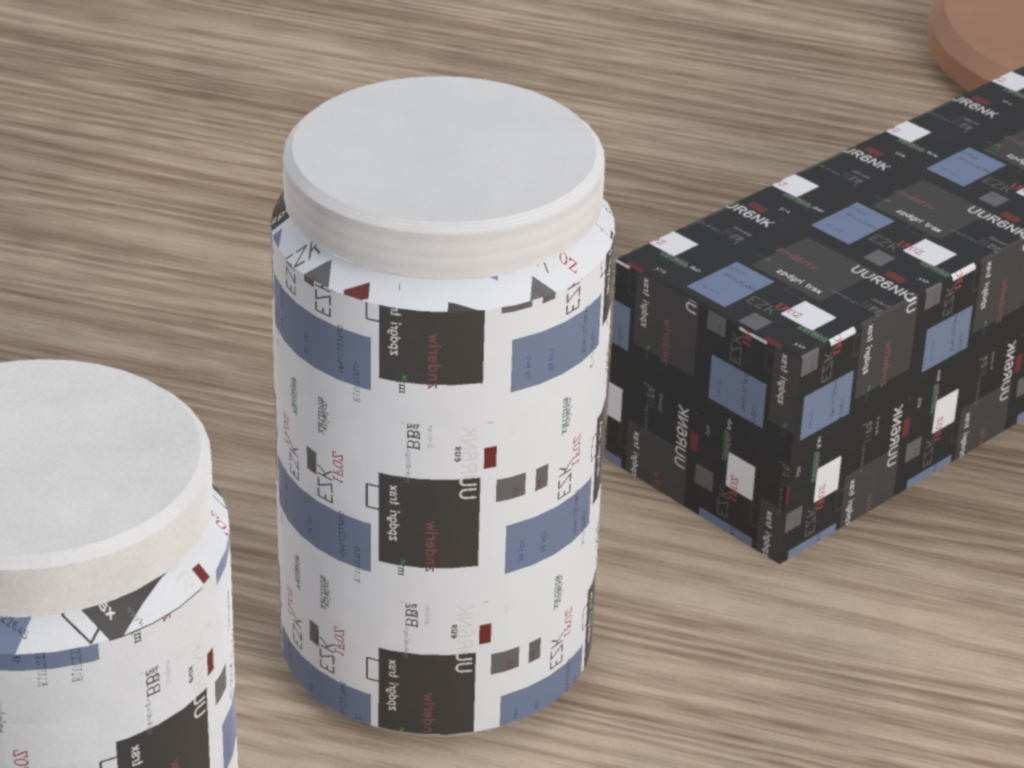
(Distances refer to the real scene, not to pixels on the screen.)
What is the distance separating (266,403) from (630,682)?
16.2 centimetres

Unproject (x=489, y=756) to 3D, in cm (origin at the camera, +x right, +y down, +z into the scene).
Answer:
(-0.6, 9.2, 68.2)

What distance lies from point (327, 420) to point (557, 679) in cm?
9.8

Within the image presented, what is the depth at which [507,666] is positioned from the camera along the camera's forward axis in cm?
67.3

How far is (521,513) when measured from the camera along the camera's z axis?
649mm

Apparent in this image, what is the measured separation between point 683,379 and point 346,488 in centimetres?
13.8

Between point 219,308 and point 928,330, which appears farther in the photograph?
point 219,308

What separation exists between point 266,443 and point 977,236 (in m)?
0.210

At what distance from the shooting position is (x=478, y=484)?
639mm

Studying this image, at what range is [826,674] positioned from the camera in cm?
71.2

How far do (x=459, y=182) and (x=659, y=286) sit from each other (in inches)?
5.35

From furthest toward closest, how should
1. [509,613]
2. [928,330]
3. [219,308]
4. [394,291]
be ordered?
[219,308], [928,330], [509,613], [394,291]

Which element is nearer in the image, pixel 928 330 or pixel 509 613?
pixel 509 613

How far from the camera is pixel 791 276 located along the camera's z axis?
74.7 cm

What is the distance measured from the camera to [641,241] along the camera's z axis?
89.5cm

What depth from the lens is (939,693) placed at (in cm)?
70.7

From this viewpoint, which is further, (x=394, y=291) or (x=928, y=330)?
(x=928, y=330)

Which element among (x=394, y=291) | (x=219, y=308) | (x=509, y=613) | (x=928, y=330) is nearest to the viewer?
(x=394, y=291)

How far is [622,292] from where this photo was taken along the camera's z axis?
757mm

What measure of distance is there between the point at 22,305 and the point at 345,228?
266 mm

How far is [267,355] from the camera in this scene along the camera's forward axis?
83.2cm

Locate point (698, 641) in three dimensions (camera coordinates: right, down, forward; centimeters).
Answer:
(4.9, 6.8, 72.2)

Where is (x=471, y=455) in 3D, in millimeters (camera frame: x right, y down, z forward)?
(-9, 16, 634)
